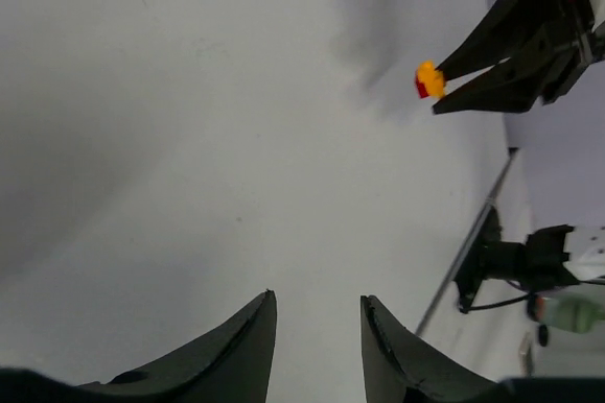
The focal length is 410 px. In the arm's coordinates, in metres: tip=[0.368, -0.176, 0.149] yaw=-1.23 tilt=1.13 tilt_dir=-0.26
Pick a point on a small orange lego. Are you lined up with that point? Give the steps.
Small orange lego: pixel (431, 83)
Where the gripper would land if it went straight down: (144, 275)
Error right in the image ≈ 0.176 m
Error up in the image ≈ 0.140 m
Image right, in the arm's axes = (cos(yaw), sin(yaw)) = (cos(-1.23), sin(-1.23)) = (0.334, -0.942)
Image up, in the arm's axes = (-sin(yaw), cos(yaw)) = (0.942, 0.334)
Move = error right × image right + error up × image up = 0.176 × (0.334, -0.942) + 0.140 × (0.942, 0.334) = (0.191, -0.119) m
New position = tip + move = (0.368, -0.176) + (0.191, -0.119) = (0.559, -0.295) m
Length of the move = √(0.191² + (-0.119)²) = 0.225 m
Lined up (within 0.02 m)? 0.225 ≥ 0.02, so no
